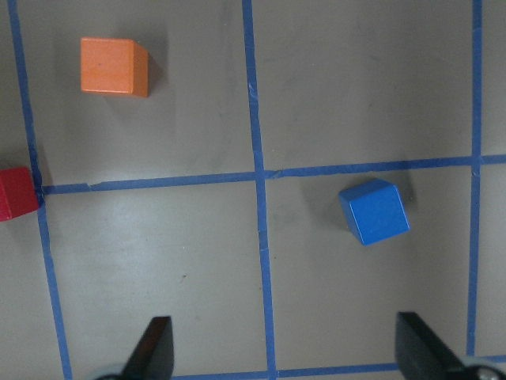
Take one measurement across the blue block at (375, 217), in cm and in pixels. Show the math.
Actual size ~ 6.3 cm
Opposite edges: (364, 183), (383, 238)
Size in the image = sqrt((383 - 364)**2 + (238 - 183)**2) = 58 px
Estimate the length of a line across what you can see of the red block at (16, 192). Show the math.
Actual size ~ 4.8 cm
Opposite edges: (13, 169), (19, 215)
Size in the image = sqrt((19 - 13)**2 + (215 - 169)**2) = 46 px
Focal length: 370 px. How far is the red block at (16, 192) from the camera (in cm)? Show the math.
Depth = focal length * actual size / size in the image = 370 * 4.8 / 46 = 38.6 cm
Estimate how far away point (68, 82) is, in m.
0.39
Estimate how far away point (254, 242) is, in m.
0.41
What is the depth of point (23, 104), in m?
0.39
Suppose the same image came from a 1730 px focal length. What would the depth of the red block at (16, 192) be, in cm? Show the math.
Depth = focal length * actual size / size in the image = 1730 * 4.8 / 46 = 180.5 cm
